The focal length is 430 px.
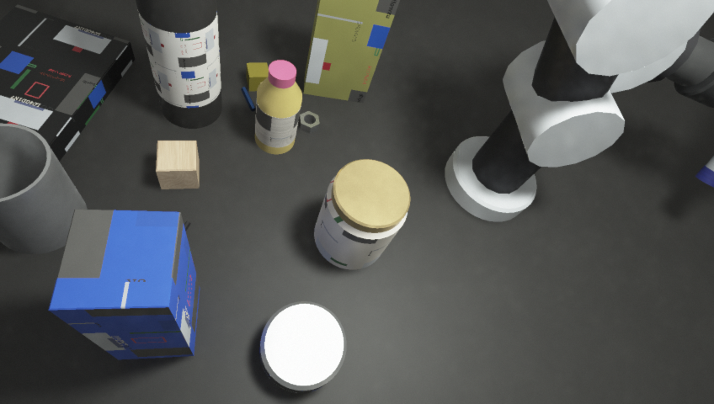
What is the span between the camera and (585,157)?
0.477 m

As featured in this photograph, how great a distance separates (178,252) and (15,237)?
0.212 metres

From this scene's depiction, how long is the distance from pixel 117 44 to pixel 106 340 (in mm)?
393

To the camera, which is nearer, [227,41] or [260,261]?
[260,261]

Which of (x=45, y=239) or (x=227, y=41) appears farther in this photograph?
(x=227, y=41)

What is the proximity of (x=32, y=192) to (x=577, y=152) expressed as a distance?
52.9cm

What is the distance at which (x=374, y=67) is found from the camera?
57.8 centimetres

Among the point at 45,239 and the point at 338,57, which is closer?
the point at 45,239

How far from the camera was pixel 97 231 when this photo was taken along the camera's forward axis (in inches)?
11.19

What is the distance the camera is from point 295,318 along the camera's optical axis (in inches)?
16.75

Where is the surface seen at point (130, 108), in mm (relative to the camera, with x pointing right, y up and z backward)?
(-287, 118, -540)

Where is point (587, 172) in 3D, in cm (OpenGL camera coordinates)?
(36.6, 4.6, -67.8)

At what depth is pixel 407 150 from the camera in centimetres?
61.4

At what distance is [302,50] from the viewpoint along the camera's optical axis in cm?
66.3

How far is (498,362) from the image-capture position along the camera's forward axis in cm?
49.0

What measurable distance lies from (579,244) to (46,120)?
688mm

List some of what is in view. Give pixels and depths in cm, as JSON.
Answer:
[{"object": "book", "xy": [55, 74], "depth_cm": 50.4}, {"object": "block", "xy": [256, 74], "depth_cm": 58.1}, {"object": "cube", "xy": [178, 164], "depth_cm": 47.1}, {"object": "nut", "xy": [309, 118], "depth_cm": 59.2}]

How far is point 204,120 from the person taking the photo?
54.2 centimetres
